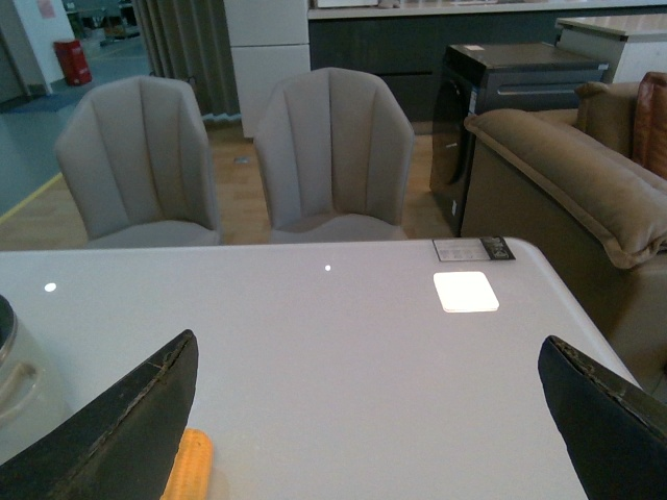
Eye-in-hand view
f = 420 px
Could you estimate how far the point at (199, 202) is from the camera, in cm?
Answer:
127.1 cm
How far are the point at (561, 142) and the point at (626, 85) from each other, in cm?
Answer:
48.1 cm
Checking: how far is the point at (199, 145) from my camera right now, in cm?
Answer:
116.9 cm
